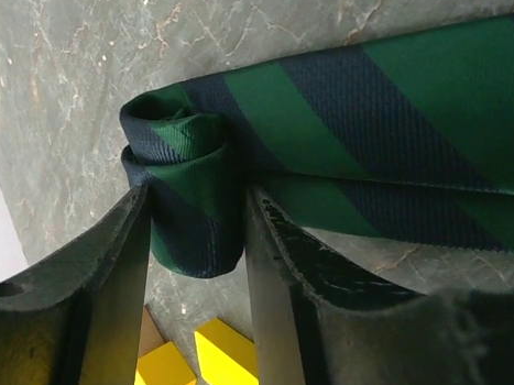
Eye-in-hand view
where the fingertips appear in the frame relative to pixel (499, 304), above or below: above
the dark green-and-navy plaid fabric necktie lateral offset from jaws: right 5.3 cm
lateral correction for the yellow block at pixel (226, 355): right
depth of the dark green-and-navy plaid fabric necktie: 9.4 cm
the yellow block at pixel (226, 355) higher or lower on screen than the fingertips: lower
